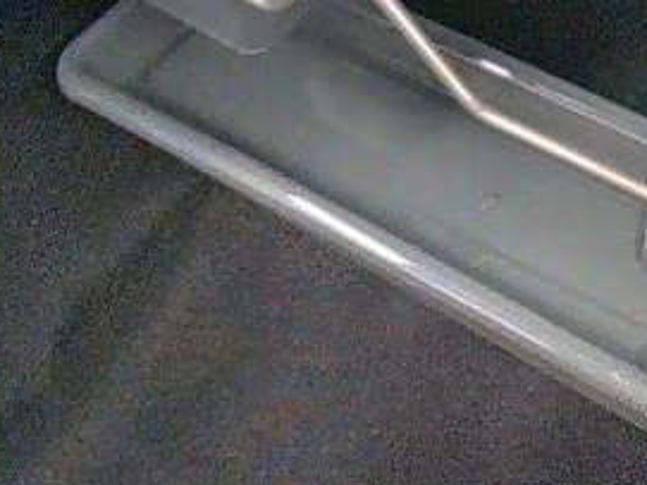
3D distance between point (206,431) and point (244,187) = 5.9 cm
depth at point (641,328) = 19.9 cm
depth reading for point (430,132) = 23.6 cm
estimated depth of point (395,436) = 21.0 cm
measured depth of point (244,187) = 23.3 cm
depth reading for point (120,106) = 24.8 cm
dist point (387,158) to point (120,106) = 6.9 cm
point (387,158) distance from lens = 23.5 cm
